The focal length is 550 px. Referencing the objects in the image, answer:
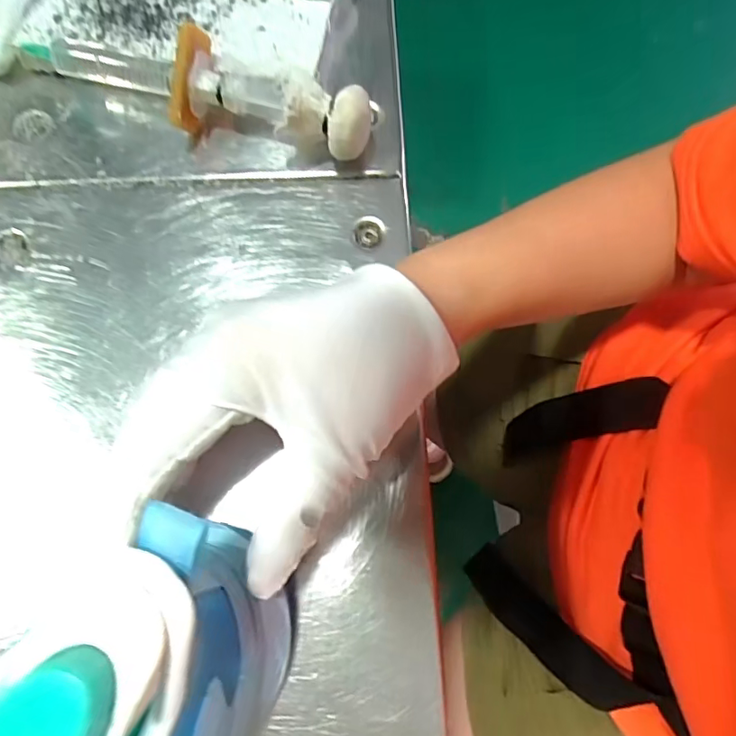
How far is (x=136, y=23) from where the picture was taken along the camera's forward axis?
0.29 meters

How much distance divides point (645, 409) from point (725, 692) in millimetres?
148

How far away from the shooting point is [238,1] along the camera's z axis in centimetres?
29.8

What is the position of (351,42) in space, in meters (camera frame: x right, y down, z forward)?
(-0.010, -0.189, 0.317)

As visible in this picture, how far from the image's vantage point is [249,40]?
0.29 m

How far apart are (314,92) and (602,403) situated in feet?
0.80

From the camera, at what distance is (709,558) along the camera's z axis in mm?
238

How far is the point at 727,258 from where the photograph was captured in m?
0.26

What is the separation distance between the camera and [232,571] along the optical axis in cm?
19.1

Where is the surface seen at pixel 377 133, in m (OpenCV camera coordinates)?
(0.005, -0.128, 0.298)

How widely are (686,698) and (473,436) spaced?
253 mm

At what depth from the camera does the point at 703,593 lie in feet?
0.79

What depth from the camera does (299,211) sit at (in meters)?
0.28

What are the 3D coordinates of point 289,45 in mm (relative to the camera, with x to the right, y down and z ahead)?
(-41, -171, 290)

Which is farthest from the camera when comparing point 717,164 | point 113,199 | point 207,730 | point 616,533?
point 616,533

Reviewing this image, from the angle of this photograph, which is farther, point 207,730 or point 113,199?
point 113,199

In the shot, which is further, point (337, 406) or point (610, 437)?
point (610, 437)

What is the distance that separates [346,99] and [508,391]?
26.5 cm

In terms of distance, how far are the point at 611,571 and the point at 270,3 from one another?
371mm

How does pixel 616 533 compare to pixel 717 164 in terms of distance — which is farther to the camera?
pixel 616 533

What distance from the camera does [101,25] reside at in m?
0.29

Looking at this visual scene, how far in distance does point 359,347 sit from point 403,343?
1.6 centimetres

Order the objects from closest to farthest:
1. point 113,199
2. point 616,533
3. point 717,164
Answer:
point 717,164 → point 113,199 → point 616,533
